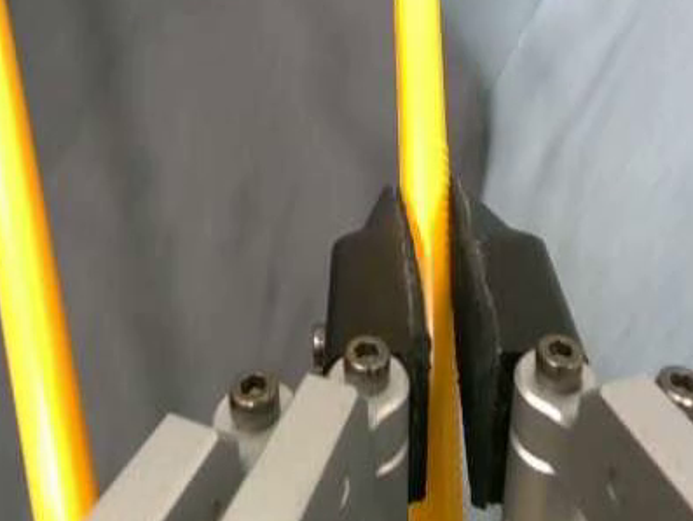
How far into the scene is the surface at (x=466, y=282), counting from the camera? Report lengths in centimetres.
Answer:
The distance from the camera to the surface at (x=466, y=282) is 10.8 cm.
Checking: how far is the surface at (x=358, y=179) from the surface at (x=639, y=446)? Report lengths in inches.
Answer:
From the surface at (x=358, y=179) to the surface at (x=639, y=446) it is 9.9 in.
